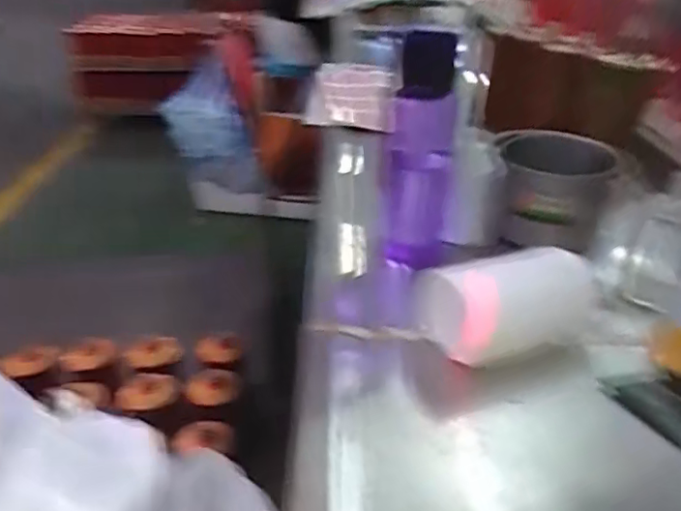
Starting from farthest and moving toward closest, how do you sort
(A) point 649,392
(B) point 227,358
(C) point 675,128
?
(B) point 227,358 > (C) point 675,128 > (A) point 649,392

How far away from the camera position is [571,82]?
32.18 inches

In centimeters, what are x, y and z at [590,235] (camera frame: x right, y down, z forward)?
(26.2, -2.1, 63.0)

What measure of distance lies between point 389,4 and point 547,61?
4.285 ft

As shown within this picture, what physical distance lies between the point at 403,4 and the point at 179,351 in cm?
151.5

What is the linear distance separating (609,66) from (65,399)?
2.445ft

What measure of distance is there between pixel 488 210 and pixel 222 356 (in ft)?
2.172

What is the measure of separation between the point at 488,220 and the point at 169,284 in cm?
134.6

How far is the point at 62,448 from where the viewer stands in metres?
0.197

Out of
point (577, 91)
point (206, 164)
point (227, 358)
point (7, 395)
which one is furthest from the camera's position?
point (206, 164)

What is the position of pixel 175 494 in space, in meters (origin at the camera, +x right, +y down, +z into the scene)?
(-0.059, 0.085, 0.214)

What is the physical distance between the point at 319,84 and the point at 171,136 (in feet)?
1.139

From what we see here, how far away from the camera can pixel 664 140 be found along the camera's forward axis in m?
0.876

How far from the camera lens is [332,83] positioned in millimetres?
1020

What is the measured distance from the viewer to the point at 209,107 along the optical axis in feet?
3.982

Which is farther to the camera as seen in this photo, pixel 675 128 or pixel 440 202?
pixel 675 128

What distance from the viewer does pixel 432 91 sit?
55.0cm

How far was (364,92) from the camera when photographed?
103.6 centimetres

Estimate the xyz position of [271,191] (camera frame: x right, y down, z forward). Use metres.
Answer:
(-0.170, -0.158, 1.480)

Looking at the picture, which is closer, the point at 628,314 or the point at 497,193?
the point at 628,314

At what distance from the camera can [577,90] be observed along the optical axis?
801 millimetres

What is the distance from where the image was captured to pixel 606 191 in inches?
24.75
